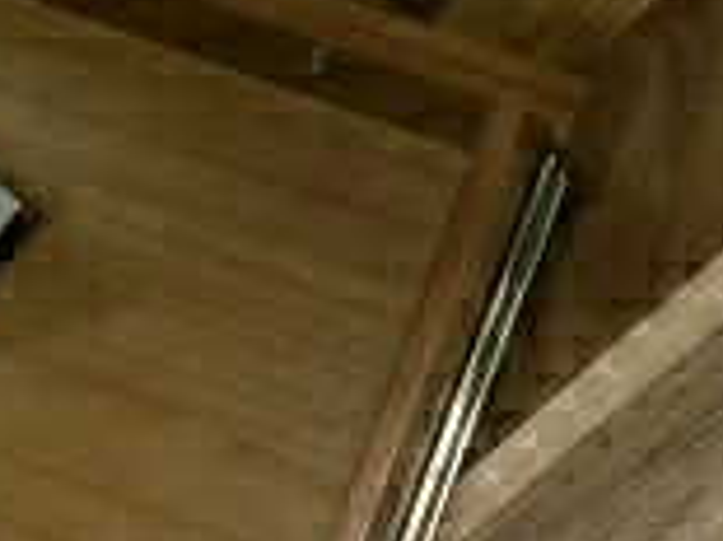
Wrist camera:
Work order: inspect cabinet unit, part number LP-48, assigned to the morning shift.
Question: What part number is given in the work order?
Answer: LP-48

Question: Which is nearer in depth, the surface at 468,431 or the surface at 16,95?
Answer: the surface at 468,431

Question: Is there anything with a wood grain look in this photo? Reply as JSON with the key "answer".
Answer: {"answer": "yes"}

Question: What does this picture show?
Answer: It shows a blurry view from above of an open wooden drawer with a shiny metal slide rail along its side.

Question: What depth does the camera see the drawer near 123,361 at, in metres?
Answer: 0.453m

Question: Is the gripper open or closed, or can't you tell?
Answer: Can't tell from this photo

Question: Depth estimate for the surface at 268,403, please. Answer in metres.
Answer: 0.441m

